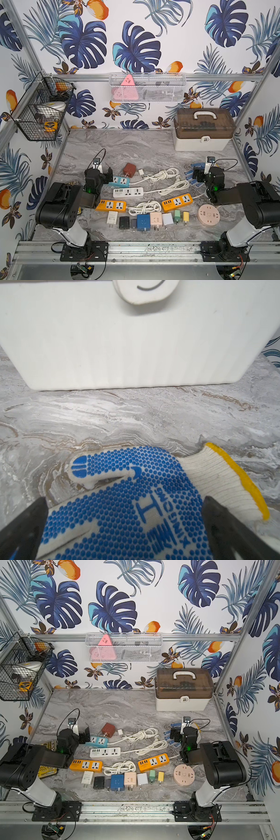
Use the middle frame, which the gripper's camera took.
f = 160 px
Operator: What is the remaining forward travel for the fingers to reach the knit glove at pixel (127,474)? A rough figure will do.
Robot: 5 centimeters
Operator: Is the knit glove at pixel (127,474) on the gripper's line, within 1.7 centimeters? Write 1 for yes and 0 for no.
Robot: 0
